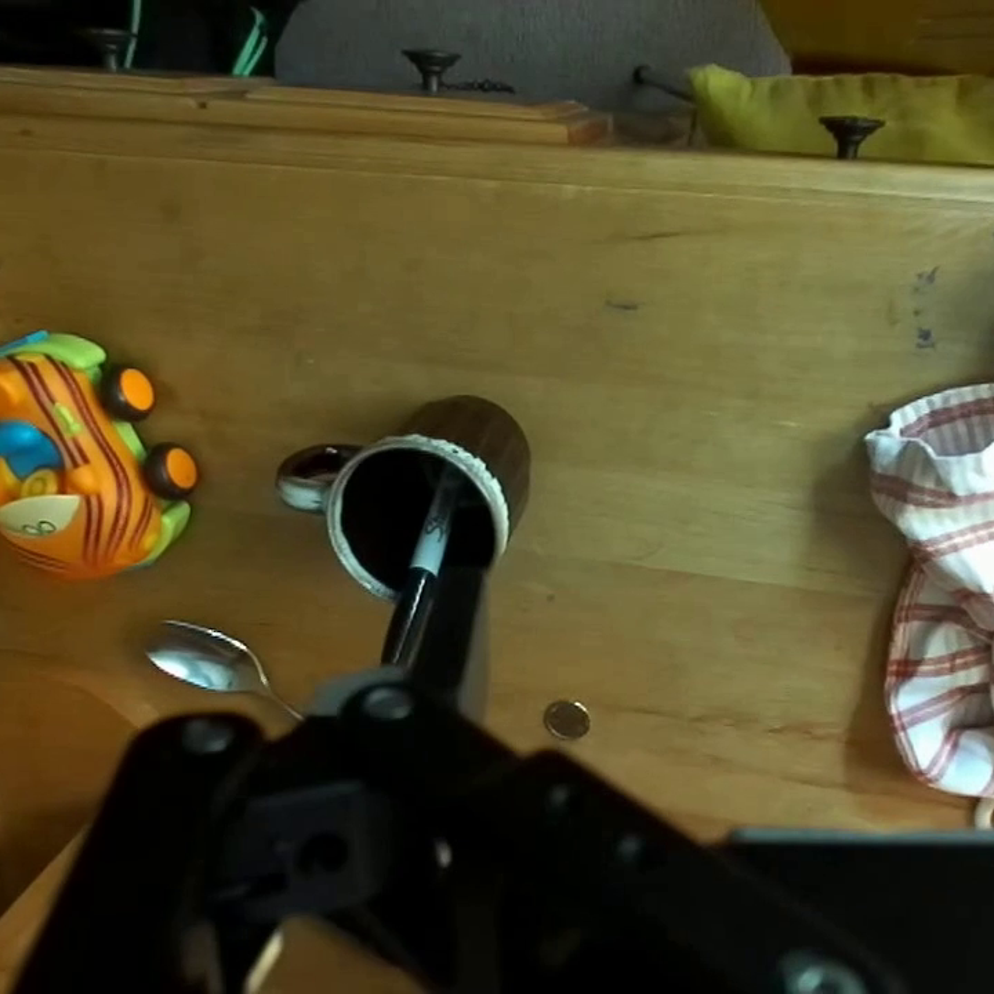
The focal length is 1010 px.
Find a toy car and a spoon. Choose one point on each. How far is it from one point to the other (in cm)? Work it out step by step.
Toy car: at (89, 492), depth ≈ 46.9 cm
Spoon: at (199, 653), depth ≈ 54.6 cm
Difference across the image ≈ 9.0 cm
Depth difference = 54.6 - 46.9 = 7.7 cm
Total distance = √(difference across the image² + depth difference²) = √(9.0² + 7.7²) = 11.8 cm
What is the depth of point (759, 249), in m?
0.43
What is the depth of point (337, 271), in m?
0.46
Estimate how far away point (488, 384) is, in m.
0.47
